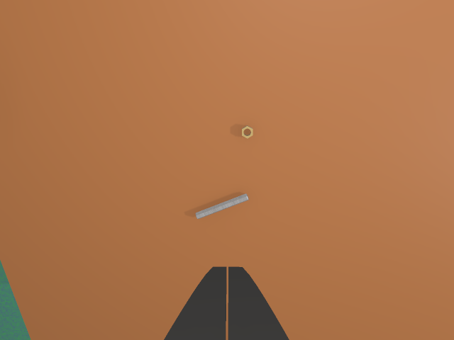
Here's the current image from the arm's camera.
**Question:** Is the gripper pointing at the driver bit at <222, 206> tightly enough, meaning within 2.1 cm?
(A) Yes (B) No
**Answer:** A

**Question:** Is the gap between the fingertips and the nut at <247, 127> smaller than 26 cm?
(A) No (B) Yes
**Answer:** B

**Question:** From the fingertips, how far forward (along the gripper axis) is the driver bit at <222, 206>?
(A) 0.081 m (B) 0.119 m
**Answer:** B

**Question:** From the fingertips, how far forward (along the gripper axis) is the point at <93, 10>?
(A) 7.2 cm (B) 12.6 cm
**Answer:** B

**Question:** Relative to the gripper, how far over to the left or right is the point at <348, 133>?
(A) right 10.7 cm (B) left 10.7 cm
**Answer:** A

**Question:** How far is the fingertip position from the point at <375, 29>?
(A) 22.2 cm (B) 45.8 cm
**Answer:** A

